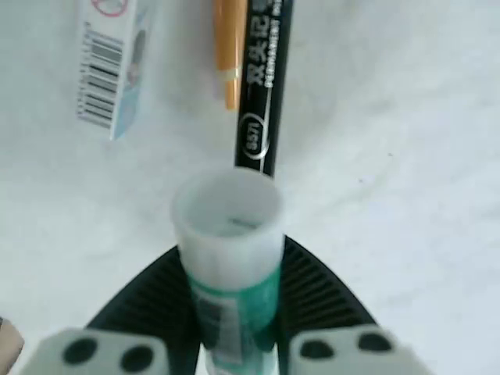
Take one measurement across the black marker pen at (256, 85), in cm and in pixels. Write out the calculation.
Real size ≈ 1.2 cm
Edges: (242, 84), (283, 88)
Size in pixels = sqrt((283 - 242)^2 + (88 - 84)^2) = 41 px
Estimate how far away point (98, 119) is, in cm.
12.2
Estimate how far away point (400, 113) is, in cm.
12.4
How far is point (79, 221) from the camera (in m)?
0.153
